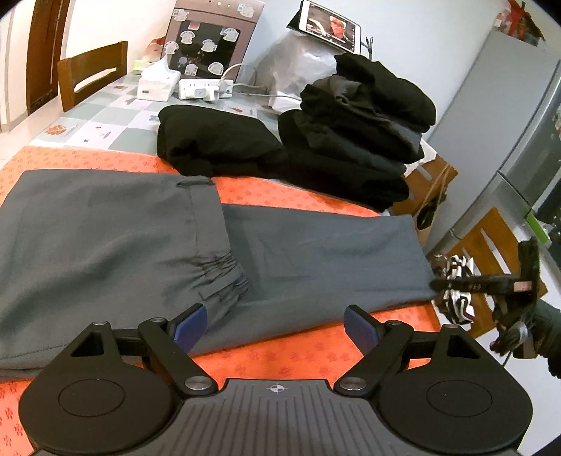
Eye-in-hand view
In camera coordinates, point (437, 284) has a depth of 15 in.
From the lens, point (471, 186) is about 39 in away.
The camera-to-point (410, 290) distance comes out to 15 in.
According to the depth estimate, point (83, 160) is 13 in from the camera.
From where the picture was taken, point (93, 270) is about 8 in away.
